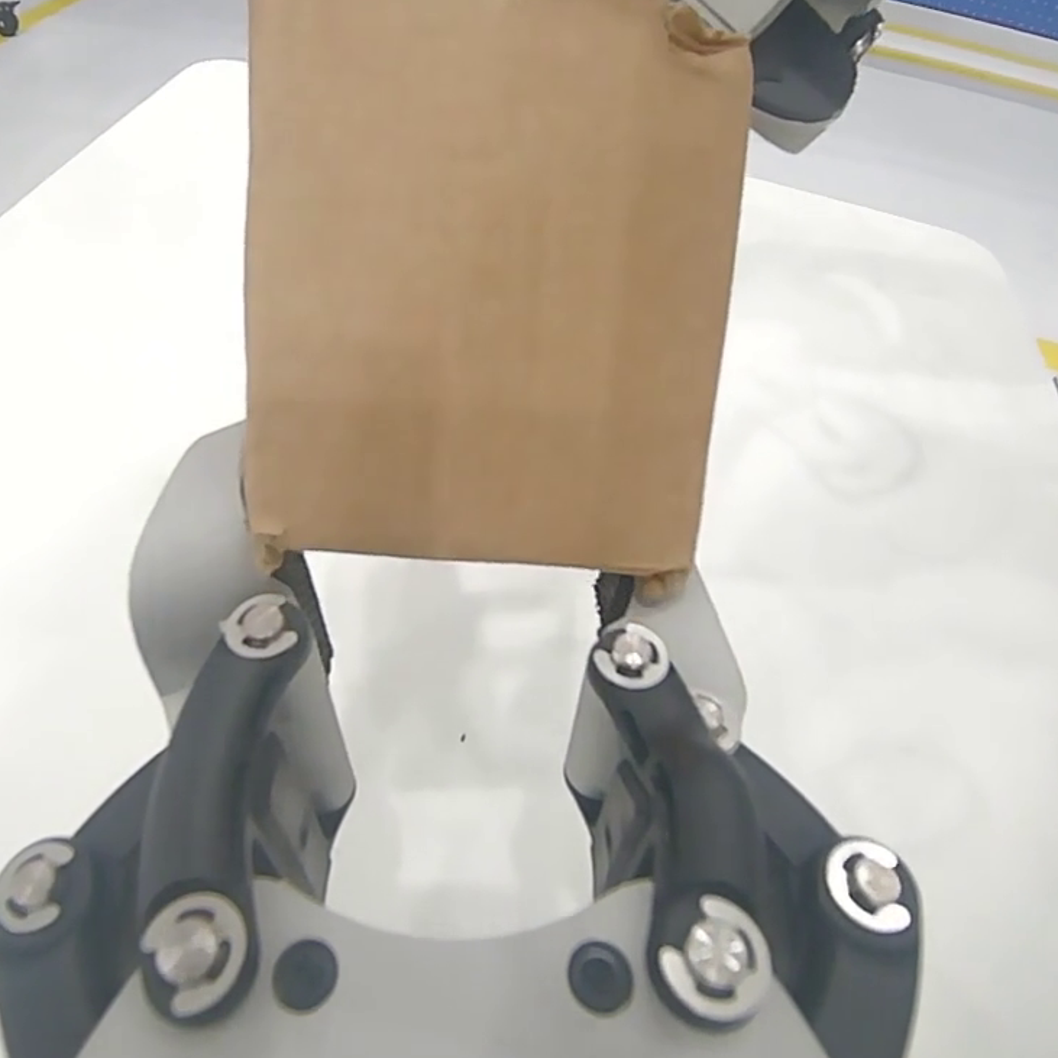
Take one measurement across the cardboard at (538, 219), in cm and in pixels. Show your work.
True span: about 6.6 cm
Edge pixels: (248, 203), (735, 230)
Apparent span = sqrt((735 - 248)^2 + (230 - 203)^2) = 488 px
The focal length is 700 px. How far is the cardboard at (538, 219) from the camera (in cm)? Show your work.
Depth = focal length * true span / apparent span = 700 * 6.6 / 488 = 9.5 cm
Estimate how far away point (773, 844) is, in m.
0.076
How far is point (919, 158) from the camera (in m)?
1.858
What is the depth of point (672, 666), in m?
0.089
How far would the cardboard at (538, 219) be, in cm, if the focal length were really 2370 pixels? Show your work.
Depth = focal length * true span / apparent span = 2370 * 6.6 / 488 = 32.1 cm
